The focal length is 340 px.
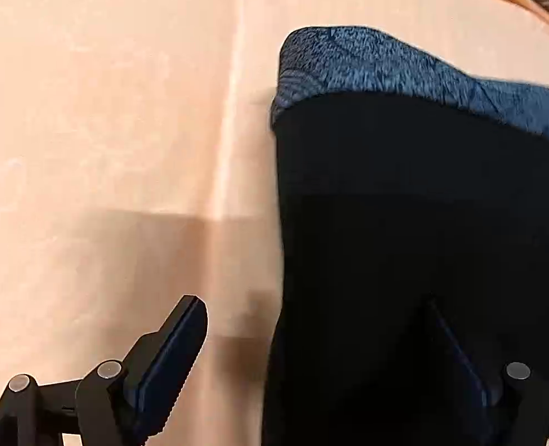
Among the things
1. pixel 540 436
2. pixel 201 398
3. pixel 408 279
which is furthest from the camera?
pixel 201 398

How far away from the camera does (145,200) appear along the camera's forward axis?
0.551ft

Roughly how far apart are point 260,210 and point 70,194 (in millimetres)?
103

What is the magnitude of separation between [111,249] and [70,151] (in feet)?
0.192

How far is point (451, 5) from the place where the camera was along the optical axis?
21.5cm

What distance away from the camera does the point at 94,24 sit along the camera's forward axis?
0.560ft

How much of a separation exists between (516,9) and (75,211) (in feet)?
1.311

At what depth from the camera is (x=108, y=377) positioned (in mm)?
70

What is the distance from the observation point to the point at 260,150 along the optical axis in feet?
0.583

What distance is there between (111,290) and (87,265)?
1.8 centimetres

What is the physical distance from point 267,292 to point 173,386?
9.0 centimetres

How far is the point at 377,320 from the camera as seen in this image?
0.105m

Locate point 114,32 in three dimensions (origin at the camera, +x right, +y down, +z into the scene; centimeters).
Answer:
(-10.4, -11.6, 17.3)

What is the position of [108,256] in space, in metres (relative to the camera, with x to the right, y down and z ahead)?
(-0.085, 0.018, 0.160)

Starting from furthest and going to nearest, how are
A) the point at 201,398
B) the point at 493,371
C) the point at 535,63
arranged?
the point at 535,63 → the point at 201,398 → the point at 493,371

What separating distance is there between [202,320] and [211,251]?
0.211 feet

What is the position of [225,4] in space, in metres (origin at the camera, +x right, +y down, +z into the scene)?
(-0.037, -0.146, 0.197)

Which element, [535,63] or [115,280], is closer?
[115,280]

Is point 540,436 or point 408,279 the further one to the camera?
point 408,279

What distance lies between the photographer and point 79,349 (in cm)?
15.1

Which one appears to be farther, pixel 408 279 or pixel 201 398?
pixel 201 398

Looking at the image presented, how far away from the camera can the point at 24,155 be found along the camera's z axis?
0.154 m

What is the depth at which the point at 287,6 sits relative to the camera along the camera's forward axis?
20.5 centimetres
